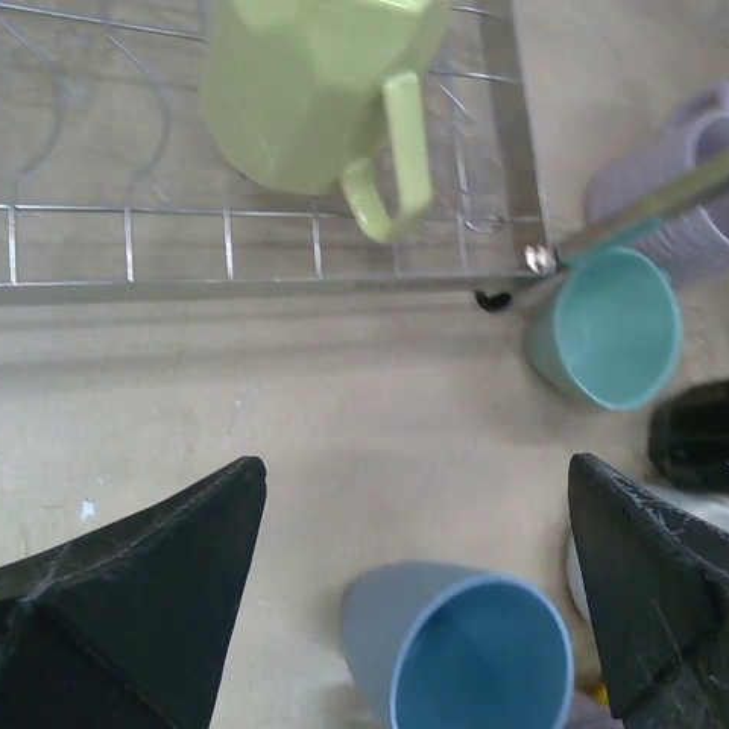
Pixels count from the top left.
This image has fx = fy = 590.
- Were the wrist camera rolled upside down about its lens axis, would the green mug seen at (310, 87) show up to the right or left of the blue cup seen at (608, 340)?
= right
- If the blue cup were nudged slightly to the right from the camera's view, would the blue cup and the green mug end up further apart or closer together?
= further apart
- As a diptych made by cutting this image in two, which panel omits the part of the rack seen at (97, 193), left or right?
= right
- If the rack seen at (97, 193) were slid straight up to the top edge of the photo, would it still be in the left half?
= yes
